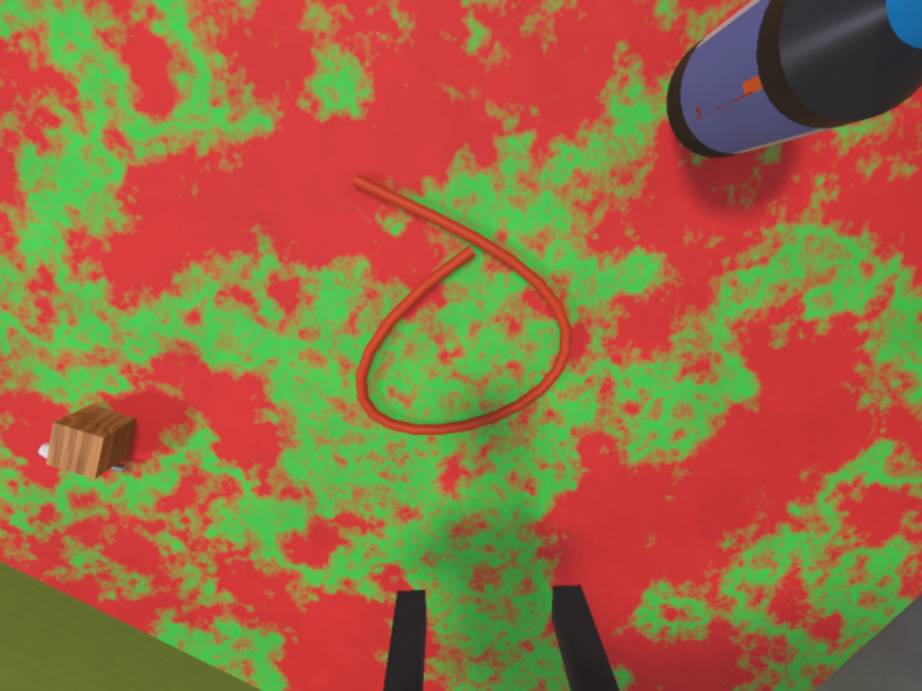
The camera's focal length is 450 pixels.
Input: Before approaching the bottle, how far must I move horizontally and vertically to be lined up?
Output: The move is 0.104 m to the right and 0.159 m up.
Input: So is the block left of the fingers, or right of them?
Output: That's left.
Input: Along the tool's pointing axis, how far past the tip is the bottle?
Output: About 0.055 m, forward only.
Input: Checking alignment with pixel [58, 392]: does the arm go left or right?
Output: Left, I think.
